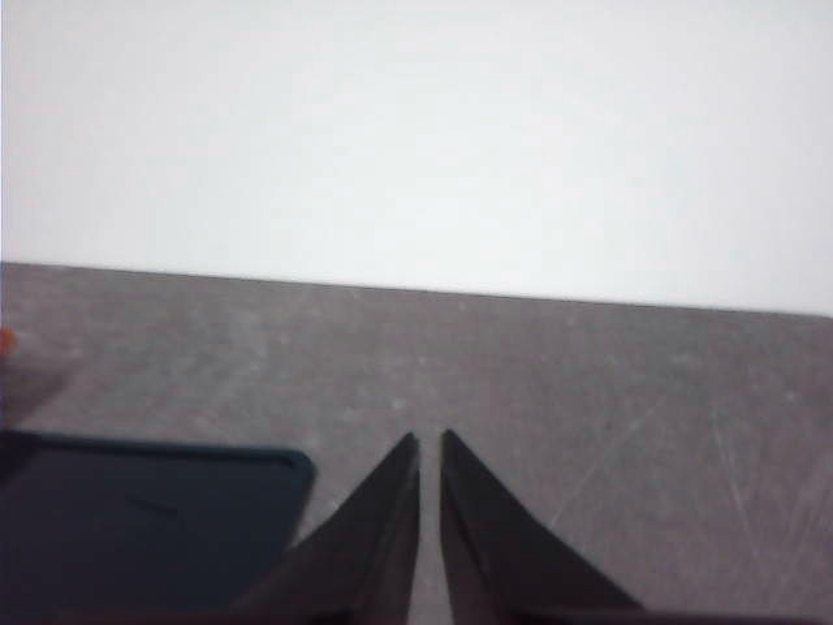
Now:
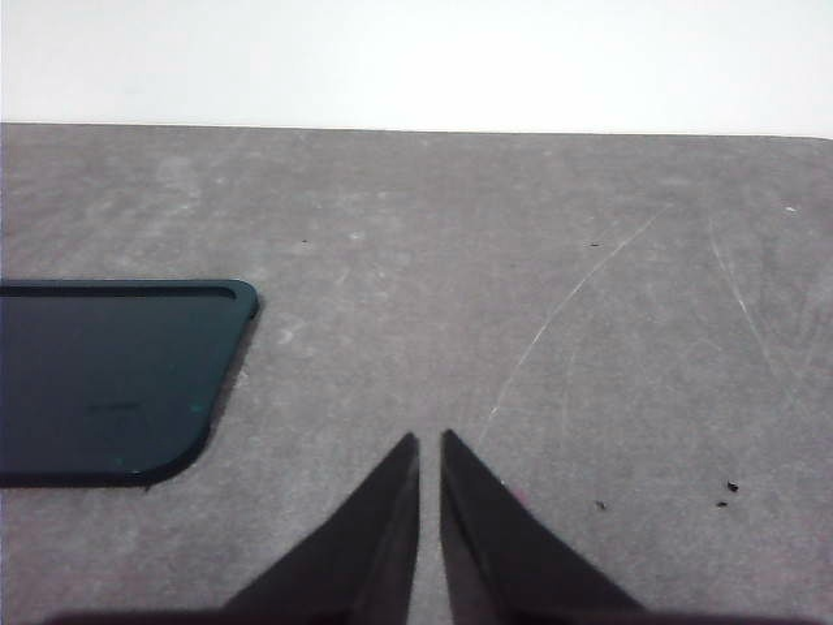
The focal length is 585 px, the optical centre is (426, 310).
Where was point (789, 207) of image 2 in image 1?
[789, 394]
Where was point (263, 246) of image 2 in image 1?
[318, 412]
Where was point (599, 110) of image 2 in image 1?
[618, 284]
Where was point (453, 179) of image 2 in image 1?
[485, 346]
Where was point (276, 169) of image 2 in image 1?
[331, 330]
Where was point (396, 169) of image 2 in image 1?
[435, 334]
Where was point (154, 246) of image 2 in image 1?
[227, 407]
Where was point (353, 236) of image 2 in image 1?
[395, 404]
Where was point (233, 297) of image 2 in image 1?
[291, 466]
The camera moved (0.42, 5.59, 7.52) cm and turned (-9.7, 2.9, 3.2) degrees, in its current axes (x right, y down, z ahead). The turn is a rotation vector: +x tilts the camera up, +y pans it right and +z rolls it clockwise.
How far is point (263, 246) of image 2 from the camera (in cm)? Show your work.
In image 1: (318, 412)
Lens distortion: small
Without the rotation = (318, 412) rotated by (9.7, -2.9, -3.2) degrees = (292, 319)
Parallax in y = 319 - 246 = 73 px
Pixels from centre = 319 - 310 = 9 px
Depth = (focal length * move down - pixels from centre * move ahead) / parallax = (585 * 5.59 - 9 * 7.52) / 73 = (3270.15 - 67.68) / 73 = 3202.47 / 73 = 43.9 cm
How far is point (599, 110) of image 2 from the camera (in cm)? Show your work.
In image 1: (618, 284)
Lens distortion: small
Without the rotation = (618, 284) rotated by (9.7, -2.9, -3.2) degrees = (585, 174)
Parallax in y = 174 - 110 = 64 px
Pixels from centre = 174 - 310 = -136 px
Depth = (focal length * move down - pixels from centre * move ahead) / parallax = (585 * 5.59 - (-136) * 7.52) / 64 = (3270.15 - (-1022.72)) / 64 = 4292.87 / 64 = 67.1 cm
